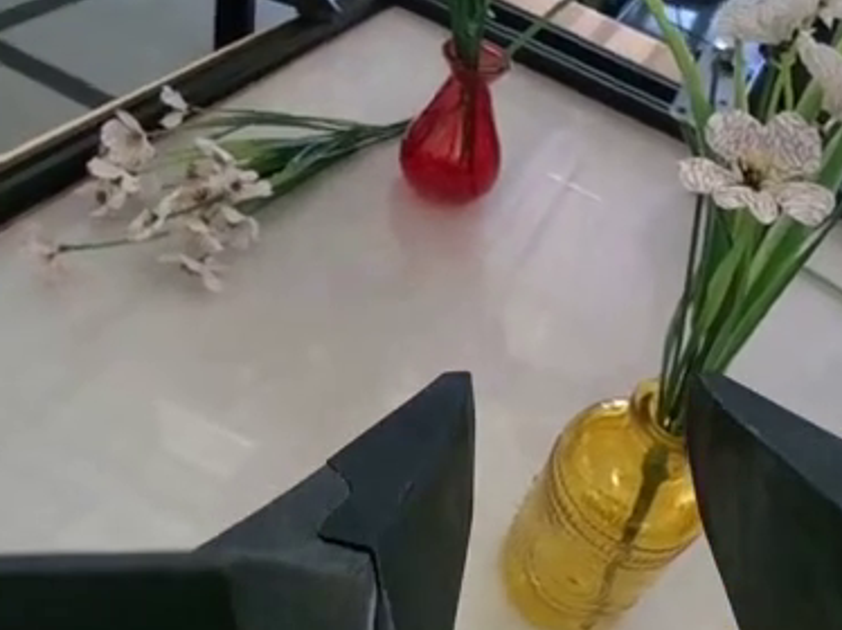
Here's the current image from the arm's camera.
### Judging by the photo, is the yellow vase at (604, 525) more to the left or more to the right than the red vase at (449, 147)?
right

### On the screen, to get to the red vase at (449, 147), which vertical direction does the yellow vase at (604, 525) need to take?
up

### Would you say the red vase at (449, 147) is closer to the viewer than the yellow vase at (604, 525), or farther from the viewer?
farther

